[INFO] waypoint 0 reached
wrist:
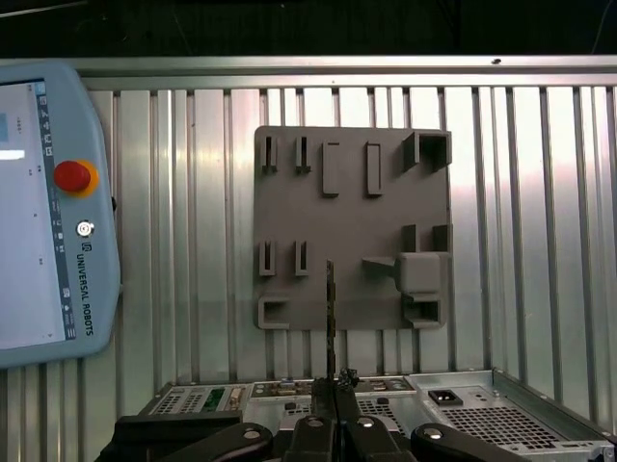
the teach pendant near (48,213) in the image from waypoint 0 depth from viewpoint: 0.370 m
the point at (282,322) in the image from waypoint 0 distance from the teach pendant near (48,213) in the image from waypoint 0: 0.253 m
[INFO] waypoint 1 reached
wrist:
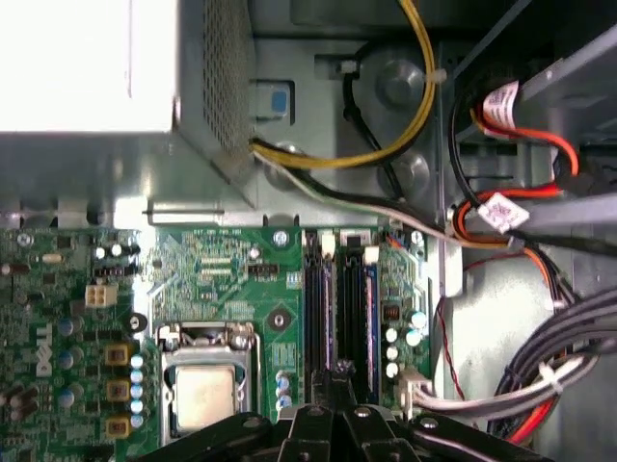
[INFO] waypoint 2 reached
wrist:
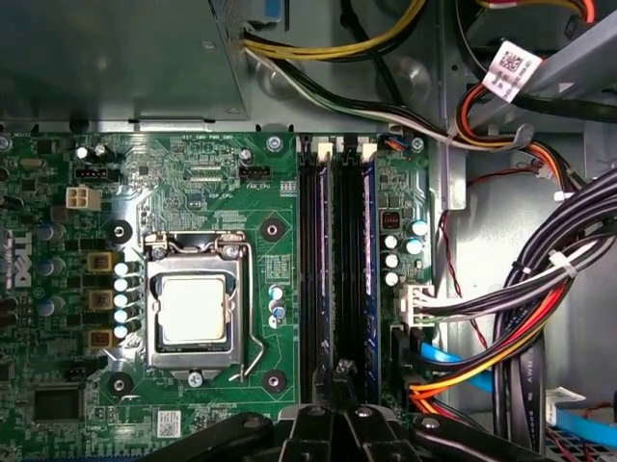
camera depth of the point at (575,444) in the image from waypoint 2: 0.155 m
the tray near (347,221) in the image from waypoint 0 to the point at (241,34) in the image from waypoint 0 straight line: 1.056 m
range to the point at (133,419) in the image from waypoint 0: 0.274 m
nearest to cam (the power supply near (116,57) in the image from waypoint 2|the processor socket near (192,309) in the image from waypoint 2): The power supply
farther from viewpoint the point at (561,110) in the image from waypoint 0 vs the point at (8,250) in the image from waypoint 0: The point at (561,110) in the image from waypoint 0
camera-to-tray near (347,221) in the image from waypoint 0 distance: 0.408 m
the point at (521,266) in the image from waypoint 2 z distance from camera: 0.152 m
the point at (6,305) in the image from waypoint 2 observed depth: 0.182 m
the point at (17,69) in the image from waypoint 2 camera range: 0.139 m
